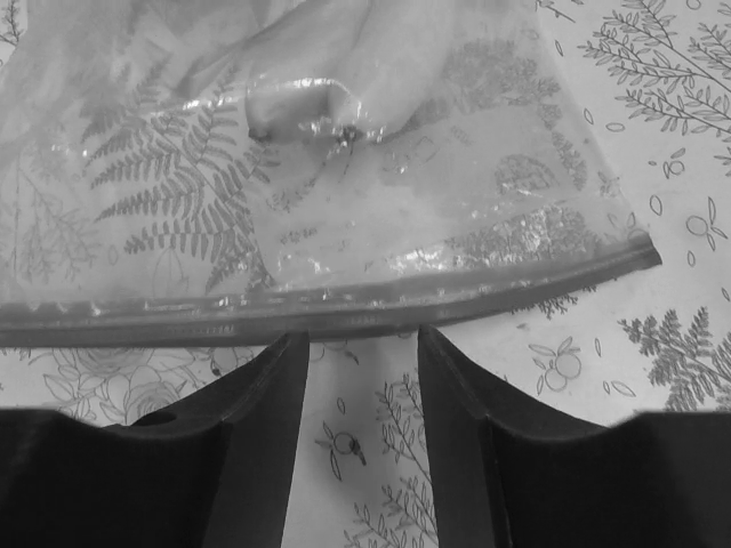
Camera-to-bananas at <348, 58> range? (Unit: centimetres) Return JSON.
{"estimate_cm": 15.4}

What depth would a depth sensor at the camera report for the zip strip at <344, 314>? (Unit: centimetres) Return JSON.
{"estimate_cm": 17.6}

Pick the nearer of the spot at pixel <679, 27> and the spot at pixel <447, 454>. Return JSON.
{"estimate": "spot at pixel <447, 454>"}

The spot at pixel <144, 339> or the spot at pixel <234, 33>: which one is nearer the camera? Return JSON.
{"estimate": "spot at pixel <144, 339>"}

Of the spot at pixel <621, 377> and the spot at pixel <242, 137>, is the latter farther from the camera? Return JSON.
{"estimate": true}

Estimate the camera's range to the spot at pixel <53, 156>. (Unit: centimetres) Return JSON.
{"estimate_cm": 22.0}

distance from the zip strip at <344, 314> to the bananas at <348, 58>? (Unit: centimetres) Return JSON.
{"estimate_cm": 9.3}

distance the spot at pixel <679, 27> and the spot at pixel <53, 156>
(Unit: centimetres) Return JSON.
{"estimate_cm": 30.3}

